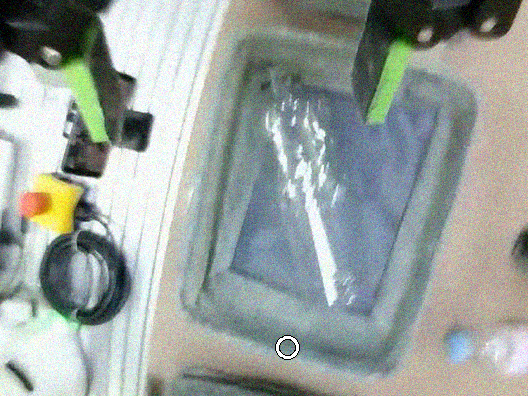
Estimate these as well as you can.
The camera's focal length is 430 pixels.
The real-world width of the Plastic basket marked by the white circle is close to 222 millimetres.
